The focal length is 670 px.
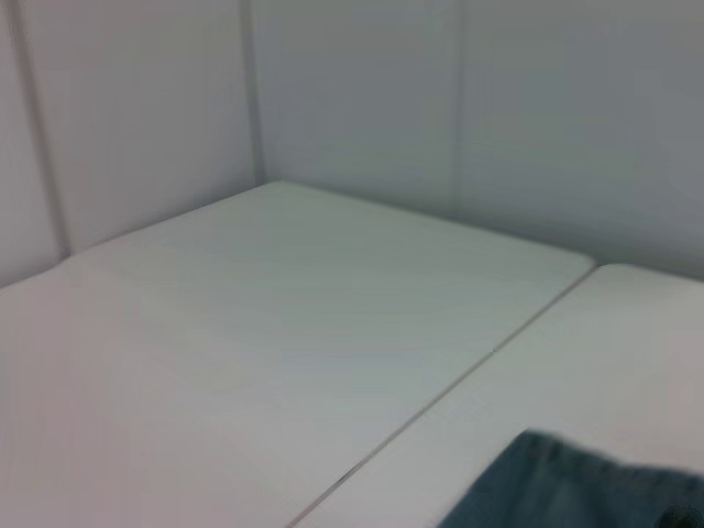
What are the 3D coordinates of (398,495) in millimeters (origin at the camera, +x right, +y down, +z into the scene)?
(41, 170, 503)

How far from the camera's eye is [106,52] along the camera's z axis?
2.998 ft

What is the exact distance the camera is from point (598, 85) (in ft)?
2.69

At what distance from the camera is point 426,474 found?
0.52 meters

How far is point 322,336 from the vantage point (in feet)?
2.33

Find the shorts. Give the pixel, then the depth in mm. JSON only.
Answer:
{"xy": [571, 484], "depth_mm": 500}

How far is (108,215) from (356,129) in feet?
1.33

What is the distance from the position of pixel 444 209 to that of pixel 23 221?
59.3 centimetres

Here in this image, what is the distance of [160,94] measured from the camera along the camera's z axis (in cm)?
99.9

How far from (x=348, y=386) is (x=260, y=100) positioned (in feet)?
2.24

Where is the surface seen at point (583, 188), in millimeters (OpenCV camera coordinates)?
(311, -103, 876)

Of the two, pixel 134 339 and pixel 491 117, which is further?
pixel 491 117

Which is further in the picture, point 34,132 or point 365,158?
point 365,158

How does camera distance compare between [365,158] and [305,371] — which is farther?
[365,158]

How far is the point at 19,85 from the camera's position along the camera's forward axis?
0.83 meters

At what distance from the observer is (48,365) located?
0.69 m

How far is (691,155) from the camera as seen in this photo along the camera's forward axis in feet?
2.56

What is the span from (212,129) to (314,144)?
0.17 metres
